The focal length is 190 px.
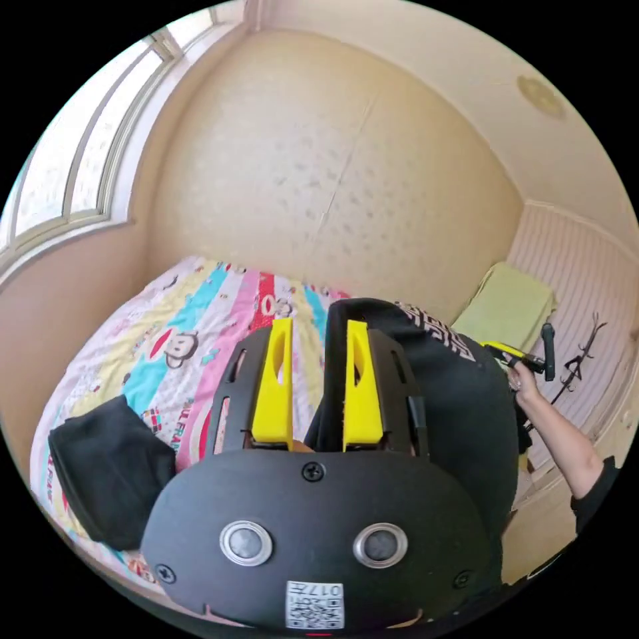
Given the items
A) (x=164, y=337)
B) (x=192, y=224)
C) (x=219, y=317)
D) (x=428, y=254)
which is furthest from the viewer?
(x=428, y=254)

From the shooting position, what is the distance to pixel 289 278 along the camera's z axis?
4.597 feet

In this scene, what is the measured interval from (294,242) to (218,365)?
3.325 ft

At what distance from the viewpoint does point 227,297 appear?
924mm

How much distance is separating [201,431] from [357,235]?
1.431 m

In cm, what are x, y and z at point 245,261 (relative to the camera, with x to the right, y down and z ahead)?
(-55.6, -47.4, 127.5)

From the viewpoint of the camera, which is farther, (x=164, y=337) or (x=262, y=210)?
(x=262, y=210)

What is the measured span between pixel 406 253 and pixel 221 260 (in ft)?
4.795

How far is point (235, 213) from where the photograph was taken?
3.513 ft

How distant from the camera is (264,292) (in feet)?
3.594

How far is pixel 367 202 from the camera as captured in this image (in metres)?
1.155

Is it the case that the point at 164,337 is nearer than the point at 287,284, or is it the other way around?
the point at 164,337

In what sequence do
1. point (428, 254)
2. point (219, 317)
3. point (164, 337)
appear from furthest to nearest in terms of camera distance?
point (428, 254)
point (219, 317)
point (164, 337)

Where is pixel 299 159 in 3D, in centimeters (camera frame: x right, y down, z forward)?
(-14.1, -107.7, 93.4)

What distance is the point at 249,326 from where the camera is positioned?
805 millimetres

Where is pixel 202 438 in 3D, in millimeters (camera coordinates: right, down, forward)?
(-300, 284, 368)

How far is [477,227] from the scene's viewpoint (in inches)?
51.49

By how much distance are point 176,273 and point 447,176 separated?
6.949ft

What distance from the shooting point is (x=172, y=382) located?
0.446 meters

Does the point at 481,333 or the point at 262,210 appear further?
the point at 481,333

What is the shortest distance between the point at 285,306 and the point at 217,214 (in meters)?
0.826

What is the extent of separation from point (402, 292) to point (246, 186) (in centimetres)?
150.8

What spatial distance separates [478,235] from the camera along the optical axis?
1.354m
